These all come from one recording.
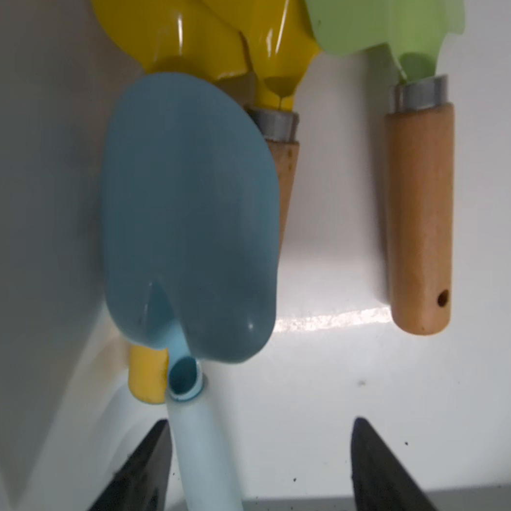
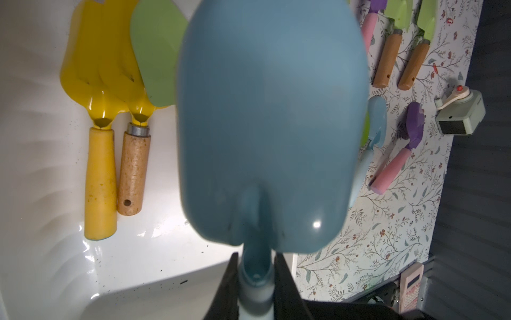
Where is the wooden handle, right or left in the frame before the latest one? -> Right
